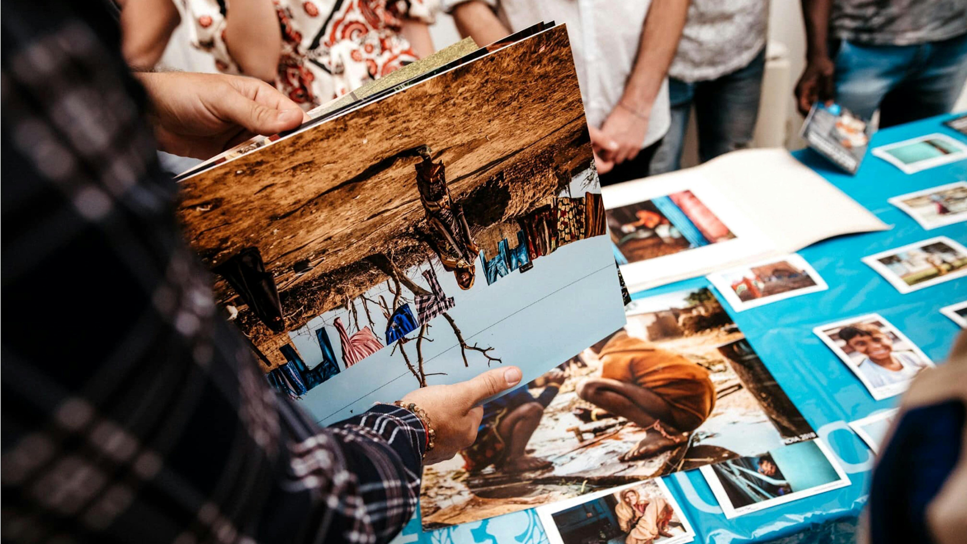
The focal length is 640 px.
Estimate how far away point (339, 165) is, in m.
0.524
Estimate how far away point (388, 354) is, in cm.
61.8
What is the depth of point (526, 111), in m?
0.586
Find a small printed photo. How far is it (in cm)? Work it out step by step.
Location: (774, 477)
Edges: (712, 491), (837, 464)
Size in the image = sqrt((837 - 712)^2 + (491 - 464)^2) = 128 px
True size ≈ 13.5 cm
Distance from the camera = focal length * true size / size in the image = 640 * 13.5 / 128 = 67.5 cm
